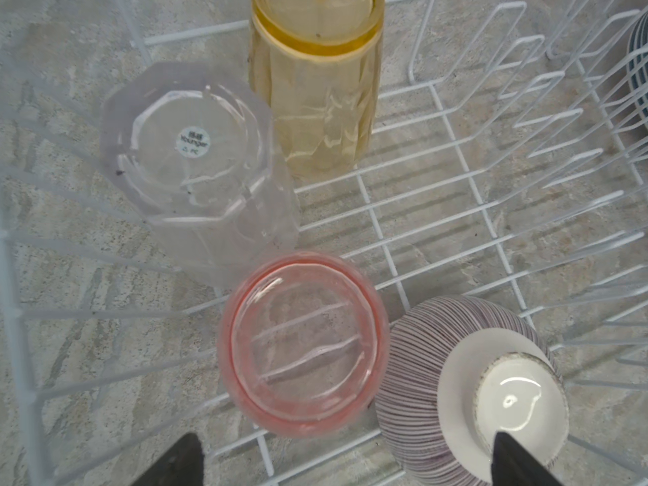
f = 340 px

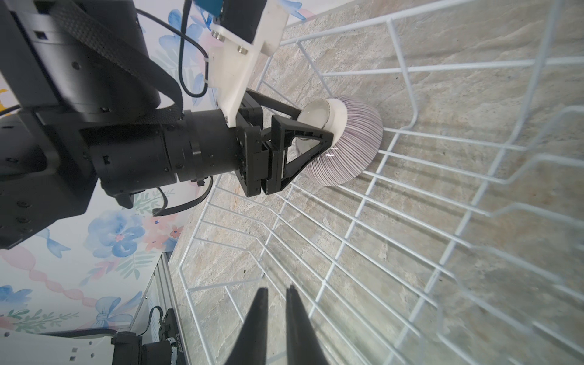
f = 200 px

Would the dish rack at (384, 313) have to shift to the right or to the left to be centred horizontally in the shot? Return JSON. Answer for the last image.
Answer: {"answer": "left"}
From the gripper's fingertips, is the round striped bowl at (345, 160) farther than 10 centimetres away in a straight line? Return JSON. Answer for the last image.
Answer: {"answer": true}
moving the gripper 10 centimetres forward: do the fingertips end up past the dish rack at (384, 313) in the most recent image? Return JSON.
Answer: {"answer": true}
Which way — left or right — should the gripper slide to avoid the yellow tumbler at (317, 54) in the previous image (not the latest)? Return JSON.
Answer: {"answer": "right"}
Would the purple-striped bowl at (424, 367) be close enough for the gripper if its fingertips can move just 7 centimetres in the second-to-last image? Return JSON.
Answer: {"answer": false}
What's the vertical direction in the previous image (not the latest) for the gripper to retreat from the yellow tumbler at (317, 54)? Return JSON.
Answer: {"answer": "down"}
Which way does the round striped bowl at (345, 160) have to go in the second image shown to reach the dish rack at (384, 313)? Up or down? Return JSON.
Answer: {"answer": "down"}
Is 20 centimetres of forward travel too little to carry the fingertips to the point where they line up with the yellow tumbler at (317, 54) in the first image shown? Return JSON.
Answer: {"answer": false}
